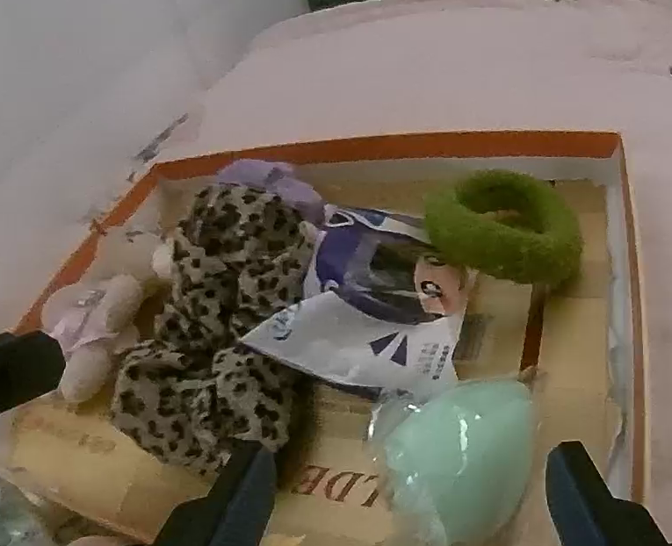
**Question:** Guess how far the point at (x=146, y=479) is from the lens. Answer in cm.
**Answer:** 20.5 centimetres.

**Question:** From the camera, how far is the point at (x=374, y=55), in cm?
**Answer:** 51.6 centimetres.

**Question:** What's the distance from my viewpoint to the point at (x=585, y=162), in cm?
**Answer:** 25.4 centimetres.

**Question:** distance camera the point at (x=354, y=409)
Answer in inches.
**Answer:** 7.8 inches.

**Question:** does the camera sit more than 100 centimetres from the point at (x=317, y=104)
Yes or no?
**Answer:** No.

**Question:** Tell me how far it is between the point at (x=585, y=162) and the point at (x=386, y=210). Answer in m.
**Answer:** 0.109 metres.

